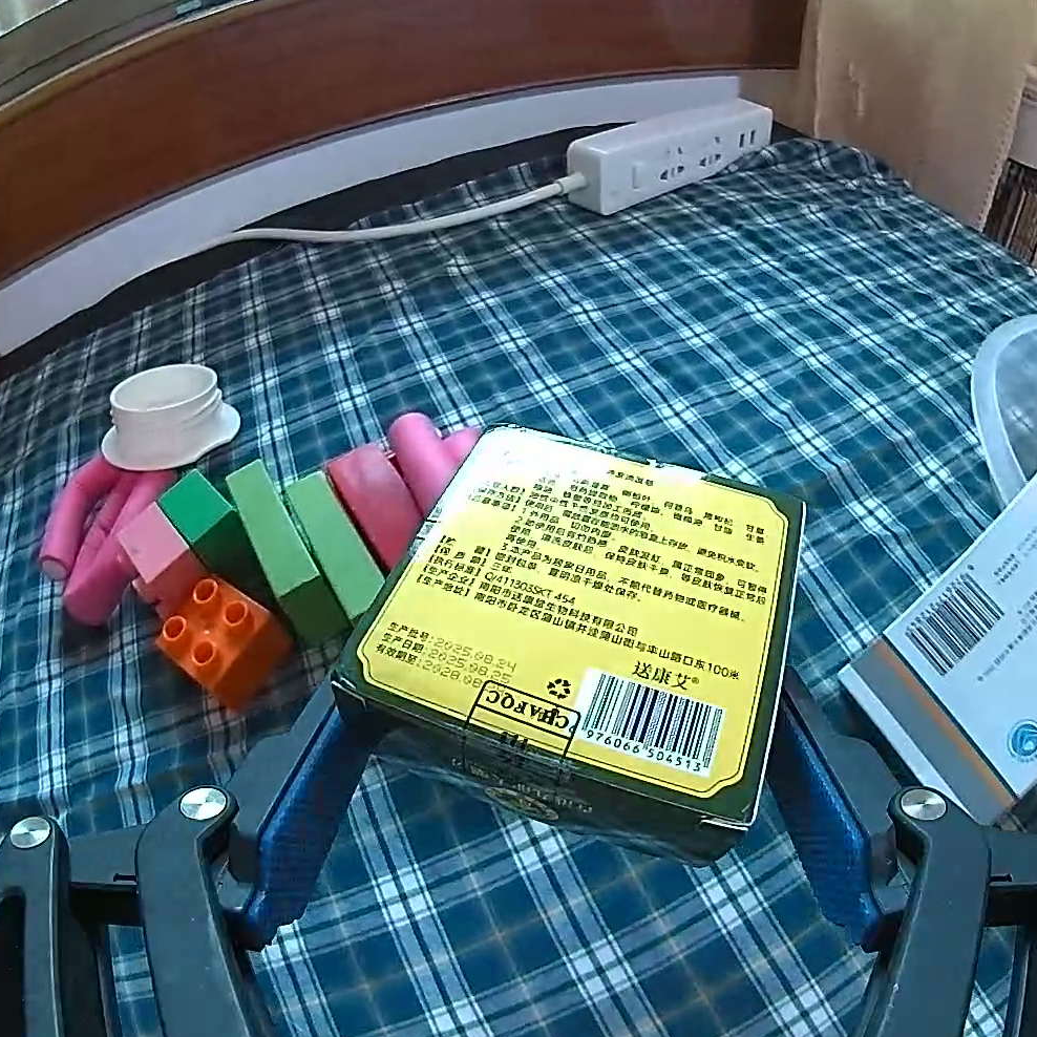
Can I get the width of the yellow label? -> 5.8 cm
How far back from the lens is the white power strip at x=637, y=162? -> 35.3 cm
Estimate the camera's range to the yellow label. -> 9.8 cm
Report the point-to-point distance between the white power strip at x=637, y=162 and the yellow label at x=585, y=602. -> 34.1 cm
